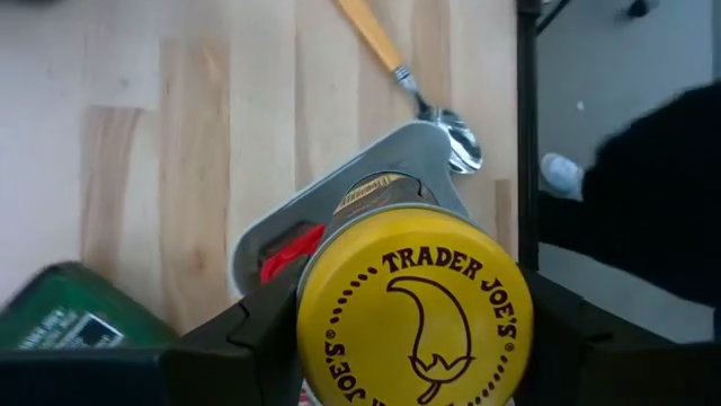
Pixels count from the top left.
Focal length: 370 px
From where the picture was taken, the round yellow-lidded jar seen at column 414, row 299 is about 7.1 centimetres away.
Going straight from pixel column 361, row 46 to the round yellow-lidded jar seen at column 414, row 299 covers 24.4 centimetres.
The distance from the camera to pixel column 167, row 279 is 23.5 centimetres.
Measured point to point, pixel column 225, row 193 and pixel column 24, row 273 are 12.3 centimetres apart.
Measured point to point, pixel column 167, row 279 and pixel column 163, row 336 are 3.7 centimetres apart.
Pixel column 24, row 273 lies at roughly 21.4 centimetres from the camera.
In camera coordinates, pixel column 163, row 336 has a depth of 21.5 centimetres.
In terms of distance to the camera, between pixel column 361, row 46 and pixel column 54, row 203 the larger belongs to pixel column 361, row 46.
